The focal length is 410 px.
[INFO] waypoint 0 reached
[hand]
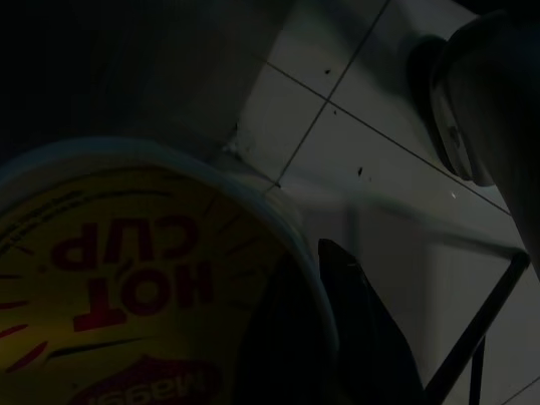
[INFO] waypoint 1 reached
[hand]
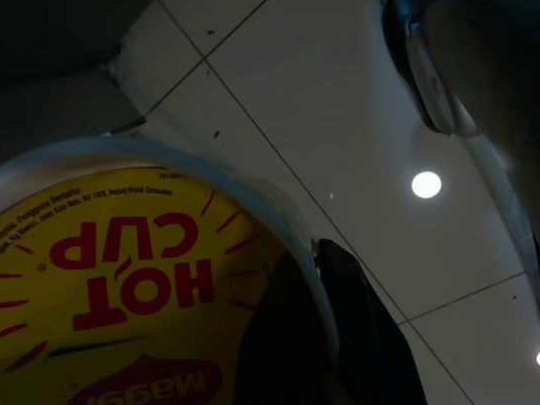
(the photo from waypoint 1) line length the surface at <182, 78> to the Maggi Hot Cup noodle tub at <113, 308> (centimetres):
65.1
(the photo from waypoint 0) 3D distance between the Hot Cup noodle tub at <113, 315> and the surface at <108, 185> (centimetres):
3.5
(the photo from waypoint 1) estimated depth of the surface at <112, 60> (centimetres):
72.1
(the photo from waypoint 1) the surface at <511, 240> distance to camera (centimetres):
68.5
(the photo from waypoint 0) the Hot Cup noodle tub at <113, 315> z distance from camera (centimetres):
10.3
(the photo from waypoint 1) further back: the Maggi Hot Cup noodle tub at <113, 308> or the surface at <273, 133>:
surface at <273, 133>
